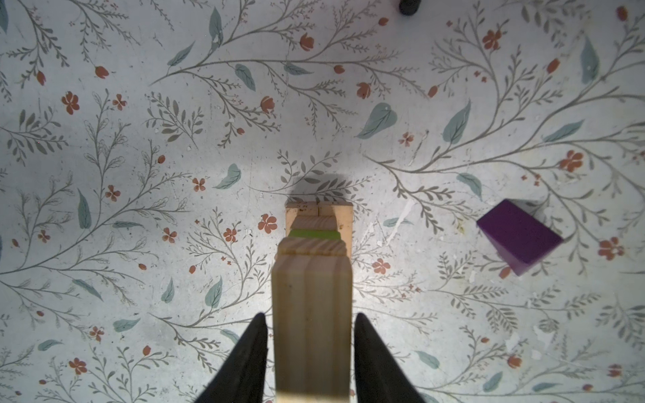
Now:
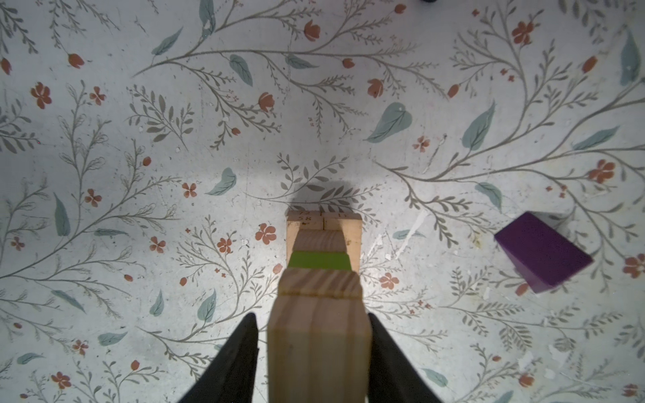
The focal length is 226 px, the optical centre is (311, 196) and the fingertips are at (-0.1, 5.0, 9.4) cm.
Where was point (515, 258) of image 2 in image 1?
[496, 242]
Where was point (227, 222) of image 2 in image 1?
[232, 213]
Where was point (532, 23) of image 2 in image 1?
[500, 31]
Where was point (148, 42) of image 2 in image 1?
[164, 55]
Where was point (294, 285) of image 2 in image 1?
[291, 246]
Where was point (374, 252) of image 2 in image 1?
[366, 239]
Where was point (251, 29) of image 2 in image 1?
[254, 42]
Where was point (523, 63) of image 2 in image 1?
[493, 66]
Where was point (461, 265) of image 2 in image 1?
[447, 250]
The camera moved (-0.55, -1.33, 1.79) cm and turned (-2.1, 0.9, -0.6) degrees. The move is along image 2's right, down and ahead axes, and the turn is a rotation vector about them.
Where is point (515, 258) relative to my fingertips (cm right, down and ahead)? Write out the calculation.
Same point in image 1: (496, 242)
Lens distortion: small
Without the rotation = (496, 242) rotated by (2.1, -0.9, 0.6) degrees = (488, 235)
Shift in x = 488 - 515 = -27 px
Pixels from centre = 488 - 311 = 177 px
Depth = (focal length * move right - pixels from centre * move ahead) / shift = (226 * (-0.55) - 177 * 1.79) / (-27) = (-124.3 - 316.83) / (-27) = -441.13 / (-27) = 16.3 cm
Right of the camera: about 14.8 cm
Down from the camera: about 4.2 cm
Offset = (right, down, depth) - fingertips = (14.8, 4.2, 16.3) - (-0.1, 5.0, 9.4) = (14.9, -0.8, 6.9) cm
Would closing now pinch that exact spot? no
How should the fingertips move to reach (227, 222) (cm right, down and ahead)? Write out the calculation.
Same point in image 1: (232, 213)
Lens distortion: small
Without the rotation = (232, 213) rotated by (2.1, -0.9, 0.6) degrees = (228, 204)
Shift in y = 204 - 222 = -18 px
Pixels from centre = 204 - 196 = 8 px
Depth = (focal length * move down - pixels from centre * move ahead) / shift = (226 * (-1.33) - 8 * 1.79) / (-18) = (-300.58 - 14.32) / (-18) = -314.9 / (-18) = 17.5 cm
Right of the camera = (x - centre x) * depth / focal length = (227 - 311) * 17.5 / 226 = -6.5 cm
Down from the camera = (y - centre y) * depth / focal length = (222 - 196) * 17.5 / 226 = 2.0 cm
Offset = (right, down, depth) - fingertips = (-6.5, 2.0, 17.5) - (-0.1, 5.0, 9.4) = (-6.4, -3.0, 8.1) cm
Would closing now pinch that exact spot? no
